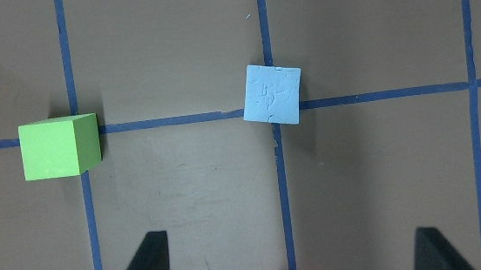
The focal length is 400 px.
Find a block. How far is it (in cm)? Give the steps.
Location: (60, 147)
Endpoints: (56, 118), (64, 176)
Size in pixels = sqrt((64 - 56)**2 + (176 - 118)**2) = 59 px
Actual size ~ 6.3 cm
Depth = focal length * actual size / size in pixels = 400 * 6.3 / 59 = 42.7 cm
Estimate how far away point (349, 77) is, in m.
0.487
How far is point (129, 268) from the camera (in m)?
0.120
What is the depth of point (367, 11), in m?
0.482
